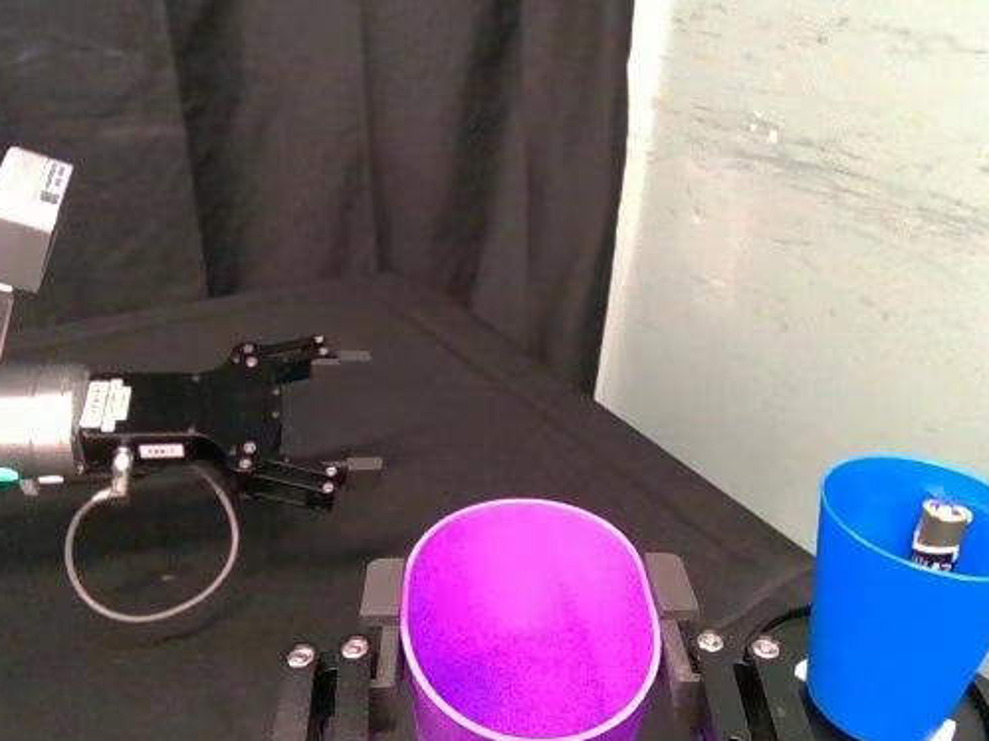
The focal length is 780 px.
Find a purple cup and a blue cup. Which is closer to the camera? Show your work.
Purple cup: at (532, 635), depth ≈ 17.2 cm
Blue cup: at (906, 631), depth ≈ 22.9 cm
Depths: 17.2 < 22.9
Closer to the camera: purple cup
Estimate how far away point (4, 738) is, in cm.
36.2
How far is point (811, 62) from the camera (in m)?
0.741
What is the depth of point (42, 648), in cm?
40.9
